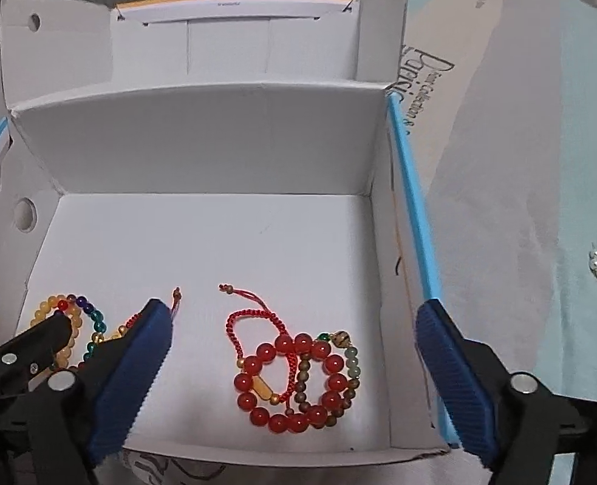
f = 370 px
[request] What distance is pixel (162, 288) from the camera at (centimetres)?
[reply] I'd say 29.5 centimetres.
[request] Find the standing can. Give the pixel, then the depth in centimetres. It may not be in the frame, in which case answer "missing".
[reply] missing
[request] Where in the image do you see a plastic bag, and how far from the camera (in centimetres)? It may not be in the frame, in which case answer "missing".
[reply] missing
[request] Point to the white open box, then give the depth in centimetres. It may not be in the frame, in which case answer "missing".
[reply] (197, 142), 29.1 centimetres
